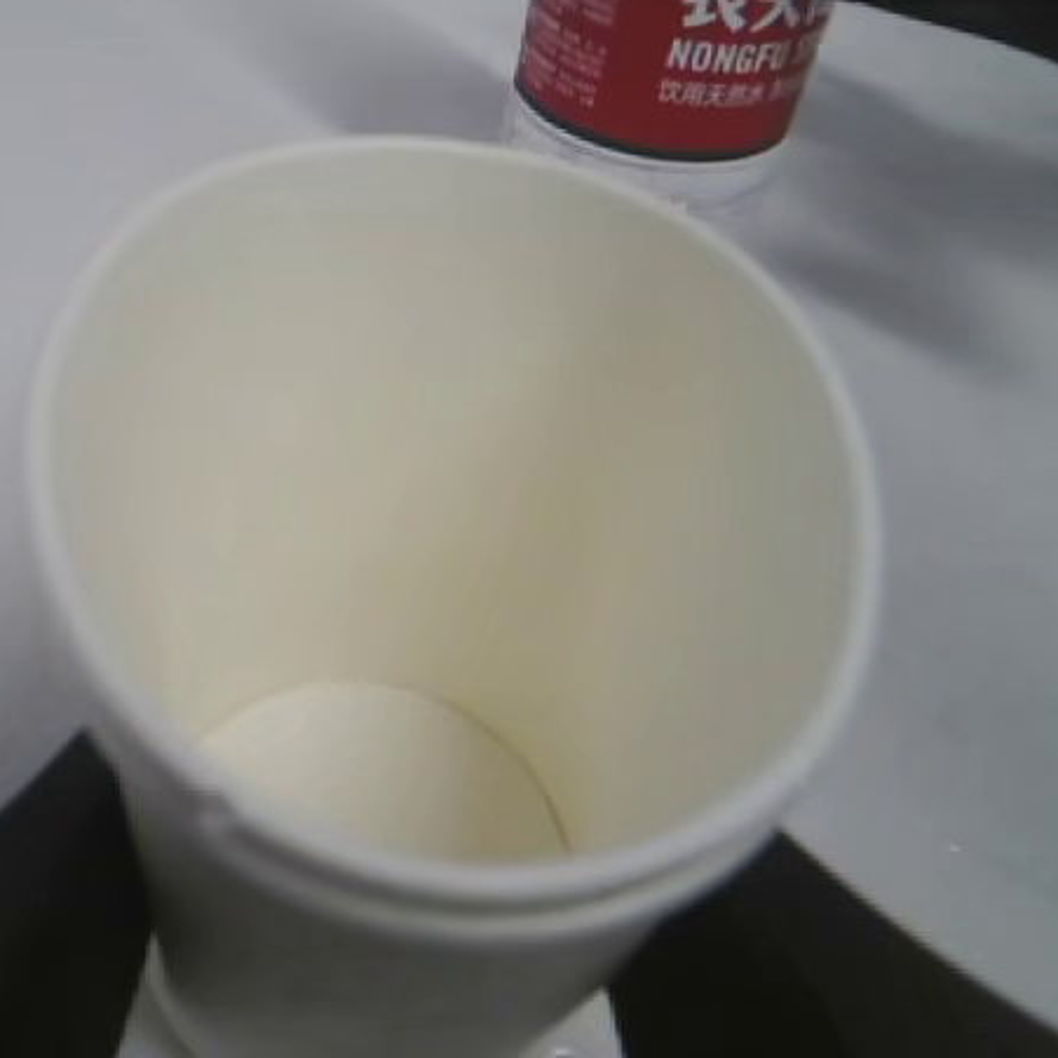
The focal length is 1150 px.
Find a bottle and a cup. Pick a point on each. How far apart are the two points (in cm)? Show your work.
Bottle: pixel (667, 50), depth ≈ 18.8 cm
Cup: pixel (453, 493), depth ≈ 12.3 cm
Difference across the image ≈ 8.0 cm
Depth difference = 18.8 − 12.3 = 6.5 cm
Total distance = √(difference across the image² + depth difference²) = √(8.0² + 6.5²) = 10.3 cm
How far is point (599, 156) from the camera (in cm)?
19.9
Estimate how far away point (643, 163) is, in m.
0.199
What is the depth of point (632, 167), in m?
0.200
